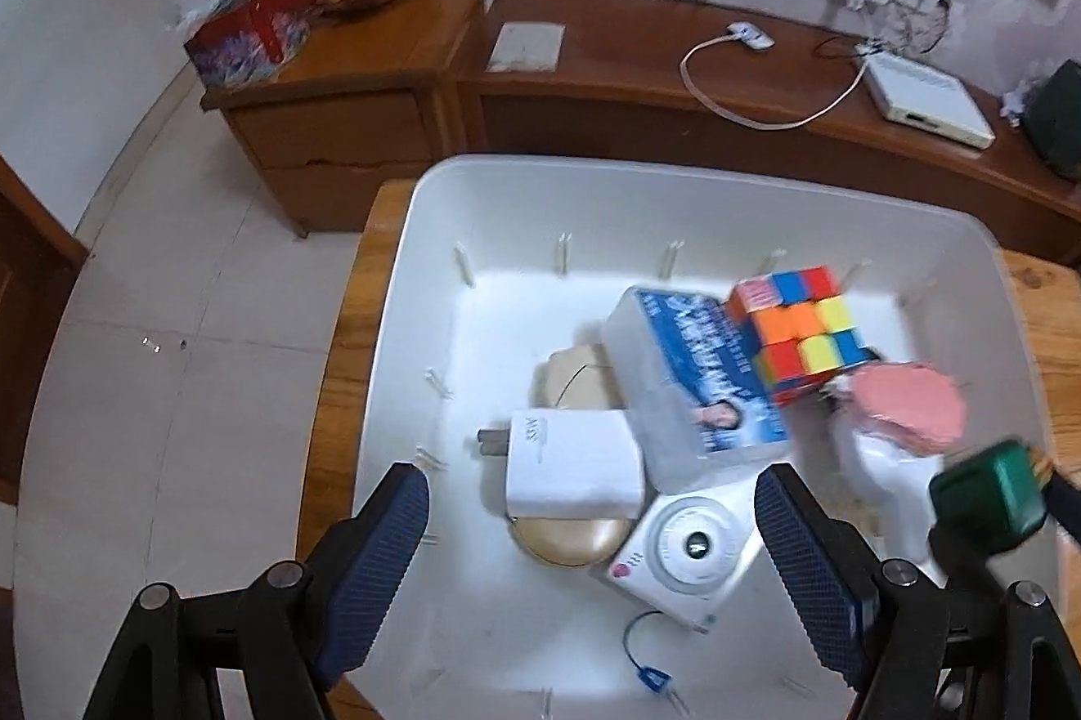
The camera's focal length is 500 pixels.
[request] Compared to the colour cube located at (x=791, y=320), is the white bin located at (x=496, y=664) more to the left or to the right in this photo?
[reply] left
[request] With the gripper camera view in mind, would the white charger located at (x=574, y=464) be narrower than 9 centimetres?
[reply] Yes.
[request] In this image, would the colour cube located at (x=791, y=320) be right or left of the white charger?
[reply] right
